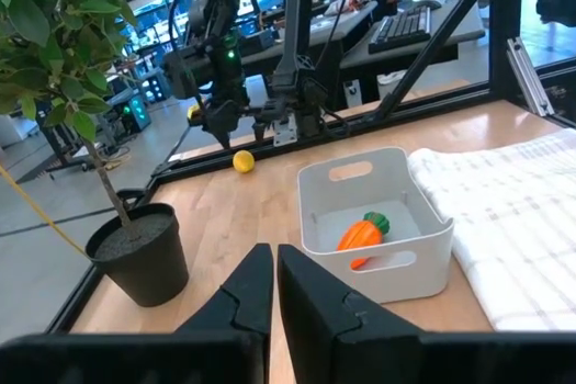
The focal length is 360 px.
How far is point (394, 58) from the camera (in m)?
0.95
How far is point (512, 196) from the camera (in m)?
0.40
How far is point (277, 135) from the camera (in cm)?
79.6
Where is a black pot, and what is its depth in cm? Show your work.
Position in the image: (147, 272)
Endpoints: (109, 275), (179, 240)
Span in the image = sqrt((179 - 109)^2 + (275 - 240)^2) = 78 px
Actual span: about 9.3 cm
Distance = focal length * actual span / span in the image = 360 * 9.3 / 78 = 42.9 cm
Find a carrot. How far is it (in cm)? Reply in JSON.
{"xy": [366, 230], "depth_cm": 40.6}
